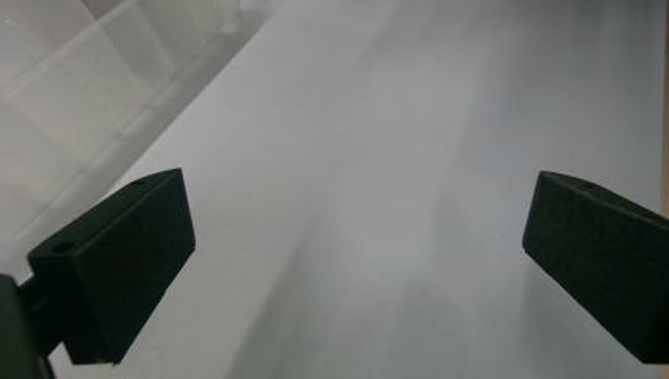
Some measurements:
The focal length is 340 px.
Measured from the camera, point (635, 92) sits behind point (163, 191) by 8cm.
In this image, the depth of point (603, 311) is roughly 7cm.
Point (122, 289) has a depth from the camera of 7cm.
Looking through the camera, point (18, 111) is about 14cm away.
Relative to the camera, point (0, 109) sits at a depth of 13cm.
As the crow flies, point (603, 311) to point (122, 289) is 10cm.
